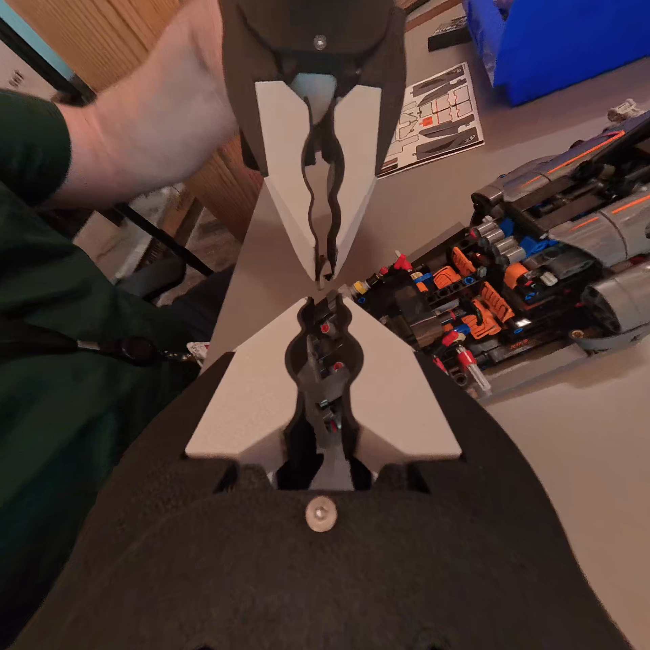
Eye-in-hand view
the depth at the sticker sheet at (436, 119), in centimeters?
30 cm

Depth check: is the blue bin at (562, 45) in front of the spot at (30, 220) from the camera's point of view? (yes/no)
Yes

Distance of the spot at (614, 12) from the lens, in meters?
0.20 m

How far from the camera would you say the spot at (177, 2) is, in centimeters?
44 cm

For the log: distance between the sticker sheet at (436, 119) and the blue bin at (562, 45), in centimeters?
11 cm

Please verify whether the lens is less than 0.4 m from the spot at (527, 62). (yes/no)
Yes

